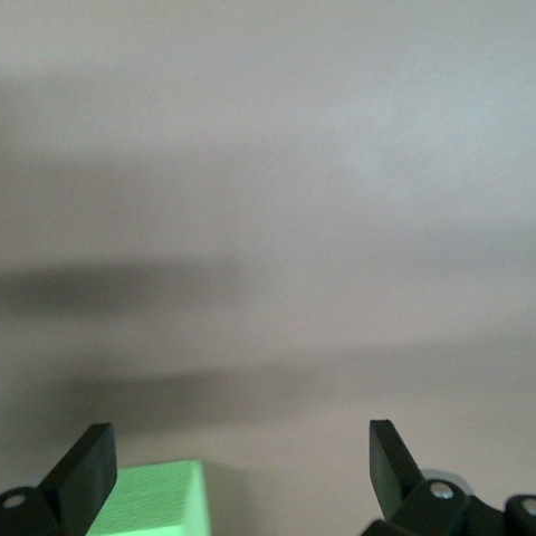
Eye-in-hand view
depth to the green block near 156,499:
23.7cm
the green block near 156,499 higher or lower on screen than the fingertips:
Lower
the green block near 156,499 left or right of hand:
Left
